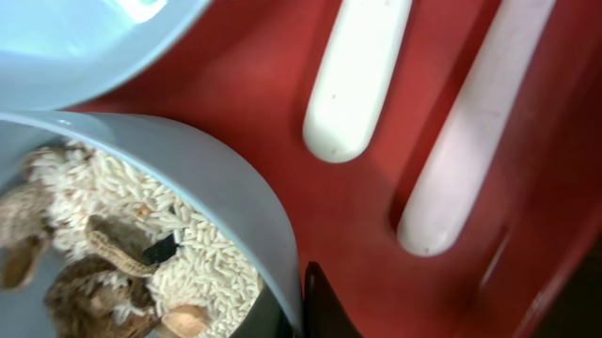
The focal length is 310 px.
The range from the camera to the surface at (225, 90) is 3.8 inches.
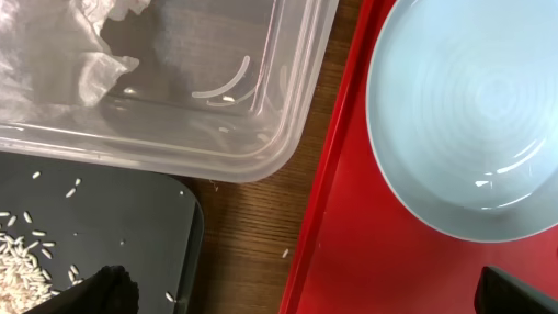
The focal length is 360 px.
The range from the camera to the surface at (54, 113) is 7.6 inches.
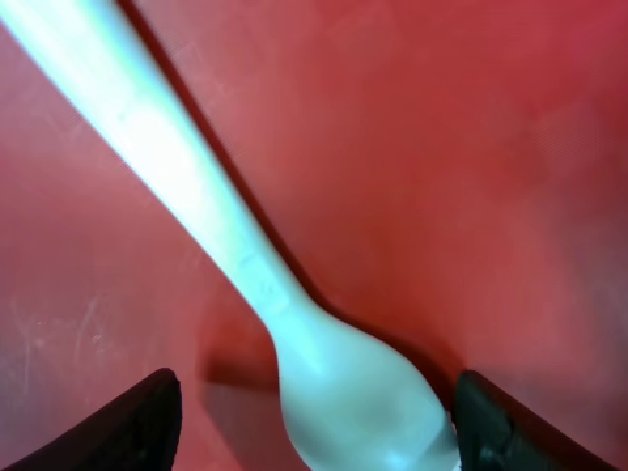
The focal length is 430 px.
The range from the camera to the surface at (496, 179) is 3.4 inches.
